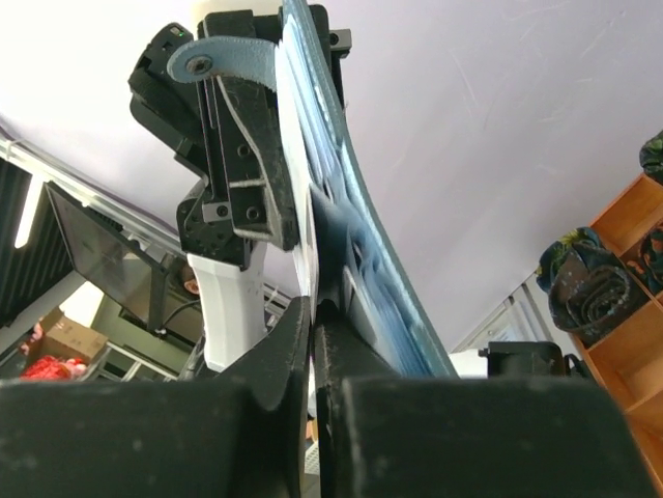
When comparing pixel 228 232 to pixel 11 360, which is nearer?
pixel 228 232

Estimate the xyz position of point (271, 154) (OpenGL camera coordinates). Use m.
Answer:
(-0.024, 0.037, -0.176)

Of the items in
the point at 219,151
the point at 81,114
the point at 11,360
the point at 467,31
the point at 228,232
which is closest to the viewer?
the point at 219,151

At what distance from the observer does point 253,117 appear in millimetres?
185

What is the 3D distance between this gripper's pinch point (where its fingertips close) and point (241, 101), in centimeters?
9.7

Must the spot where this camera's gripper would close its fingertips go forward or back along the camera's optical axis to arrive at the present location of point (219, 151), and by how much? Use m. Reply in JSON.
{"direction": "forward", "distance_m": 0.093}

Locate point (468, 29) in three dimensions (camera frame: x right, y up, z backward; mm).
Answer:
(171, 274, -565)

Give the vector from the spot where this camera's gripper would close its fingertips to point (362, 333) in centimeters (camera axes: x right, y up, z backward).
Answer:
(1.4, -0.1, 3.9)

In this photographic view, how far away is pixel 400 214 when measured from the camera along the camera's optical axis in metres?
0.69

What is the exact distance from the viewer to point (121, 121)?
66.6 centimetres

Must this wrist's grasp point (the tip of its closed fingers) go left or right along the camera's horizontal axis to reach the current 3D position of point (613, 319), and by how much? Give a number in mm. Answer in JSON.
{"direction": "right", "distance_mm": 287}

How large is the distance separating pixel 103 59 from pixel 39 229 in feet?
12.51

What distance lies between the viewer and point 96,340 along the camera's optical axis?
397.1 cm

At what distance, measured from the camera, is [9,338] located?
3856 mm

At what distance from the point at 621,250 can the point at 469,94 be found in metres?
0.27

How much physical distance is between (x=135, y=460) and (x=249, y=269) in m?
0.36

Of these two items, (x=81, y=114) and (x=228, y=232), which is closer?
(x=228, y=232)

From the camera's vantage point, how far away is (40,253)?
3.95 m

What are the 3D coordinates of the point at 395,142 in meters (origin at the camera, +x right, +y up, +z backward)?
(0.090, 0.151, -0.641)

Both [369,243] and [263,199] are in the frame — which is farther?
[263,199]

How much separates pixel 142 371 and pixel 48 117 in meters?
3.97

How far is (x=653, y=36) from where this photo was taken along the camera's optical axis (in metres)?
0.55

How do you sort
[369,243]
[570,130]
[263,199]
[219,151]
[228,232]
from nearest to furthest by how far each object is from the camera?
[369,243], [263,199], [219,151], [228,232], [570,130]

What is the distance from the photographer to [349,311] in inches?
4.56

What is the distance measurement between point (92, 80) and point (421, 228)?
1.750 ft

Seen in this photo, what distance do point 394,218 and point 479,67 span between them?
0.24m

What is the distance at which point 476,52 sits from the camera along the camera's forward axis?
1.892 ft
